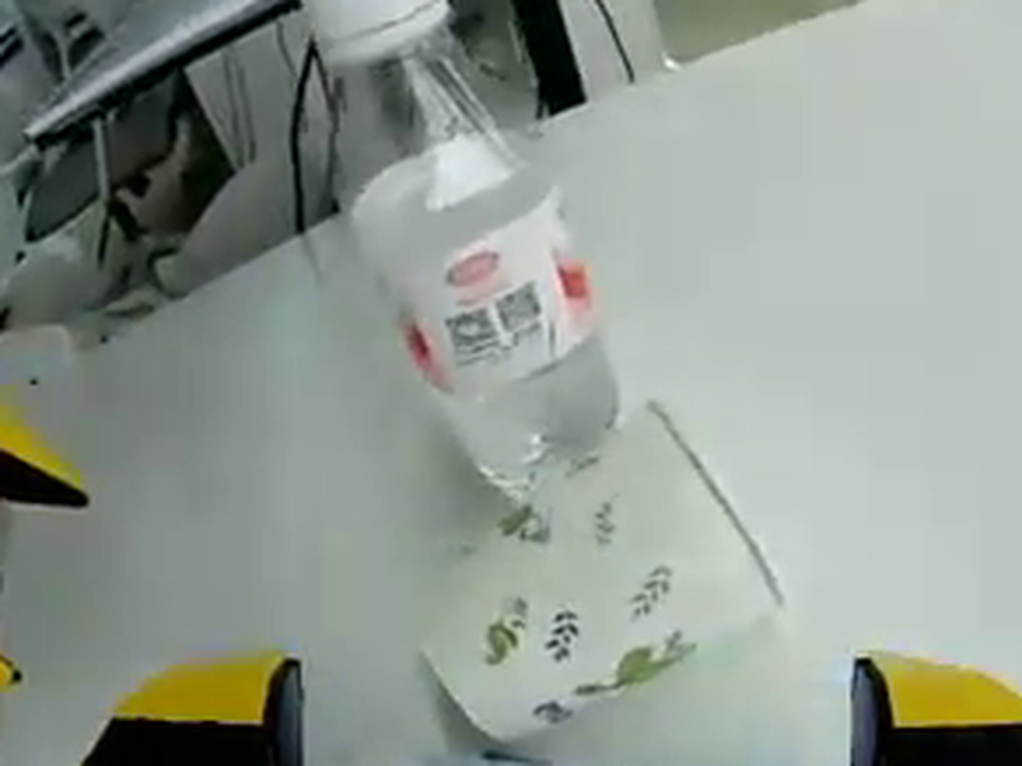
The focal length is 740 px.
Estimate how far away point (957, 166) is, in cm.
32.4
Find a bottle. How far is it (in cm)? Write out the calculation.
Location: (456, 218)
Edges: (369, 259), (547, 177)
Apparent size = √((547 - 369)² + (259 - 177)²) = 196 px
True size ≈ 4.8 cm
Depth = focal length · true size / apparent size = 740 · 4.8 / 196 = 18.1 cm
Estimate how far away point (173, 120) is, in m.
1.811
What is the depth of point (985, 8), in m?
0.448
